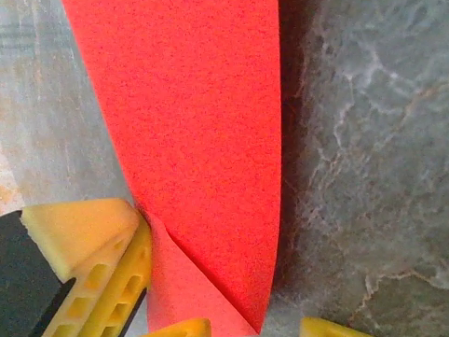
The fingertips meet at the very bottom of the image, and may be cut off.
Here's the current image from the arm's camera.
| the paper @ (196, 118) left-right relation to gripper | Left. |
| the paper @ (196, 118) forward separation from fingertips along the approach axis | 29mm. |
